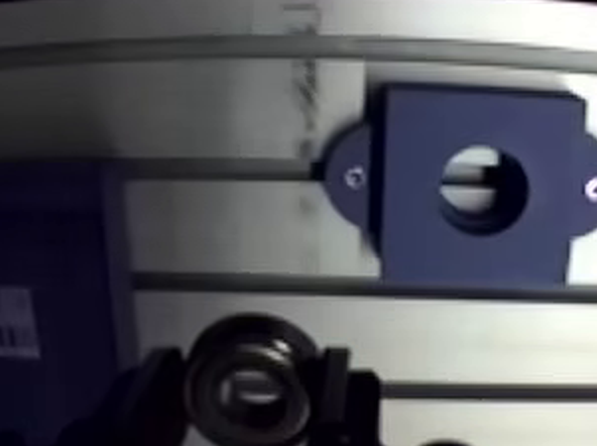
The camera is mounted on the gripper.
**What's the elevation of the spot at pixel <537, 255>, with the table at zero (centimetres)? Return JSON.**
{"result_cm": 2.5}

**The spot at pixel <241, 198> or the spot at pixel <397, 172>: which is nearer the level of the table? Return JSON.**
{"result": "spot at pixel <241, 198>"}

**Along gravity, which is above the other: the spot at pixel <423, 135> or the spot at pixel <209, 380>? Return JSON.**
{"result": "spot at pixel <209, 380>"}

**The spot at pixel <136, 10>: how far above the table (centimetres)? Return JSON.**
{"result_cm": 0.0}

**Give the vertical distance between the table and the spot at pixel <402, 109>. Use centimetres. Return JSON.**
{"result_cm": 2.5}

